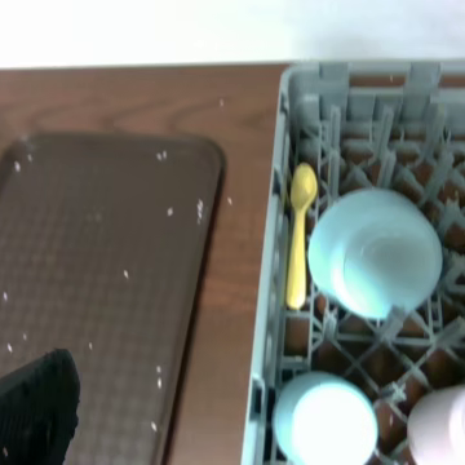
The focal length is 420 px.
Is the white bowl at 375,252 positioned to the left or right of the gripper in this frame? Right
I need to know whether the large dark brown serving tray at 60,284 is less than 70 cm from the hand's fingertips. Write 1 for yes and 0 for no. 1
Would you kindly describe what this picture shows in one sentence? A dark brown tray scattered with small white specks lies on a wooden surface beside a grey rack holding a yellow spoon and some pale bowls or cups, with part of a black gripper at the lower left.
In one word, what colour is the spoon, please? Yellow
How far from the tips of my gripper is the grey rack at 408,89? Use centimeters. 43.2 cm
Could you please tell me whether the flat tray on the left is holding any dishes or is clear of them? Clear of dishes
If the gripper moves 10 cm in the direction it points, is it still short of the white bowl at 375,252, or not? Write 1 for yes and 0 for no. 1
